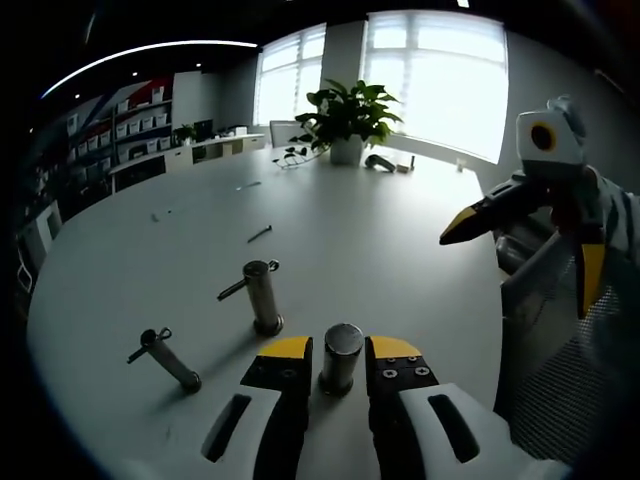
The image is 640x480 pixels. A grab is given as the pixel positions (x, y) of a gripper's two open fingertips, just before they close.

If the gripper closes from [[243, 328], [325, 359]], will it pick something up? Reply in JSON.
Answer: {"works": false, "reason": "misses"}

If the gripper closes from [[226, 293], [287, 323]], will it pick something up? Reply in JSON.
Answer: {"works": true}

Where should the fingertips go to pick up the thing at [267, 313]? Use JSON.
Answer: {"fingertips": [[214, 299], [304, 299]]}

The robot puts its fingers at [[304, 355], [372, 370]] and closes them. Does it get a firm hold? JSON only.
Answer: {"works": true}

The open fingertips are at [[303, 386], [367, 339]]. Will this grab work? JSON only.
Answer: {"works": true}

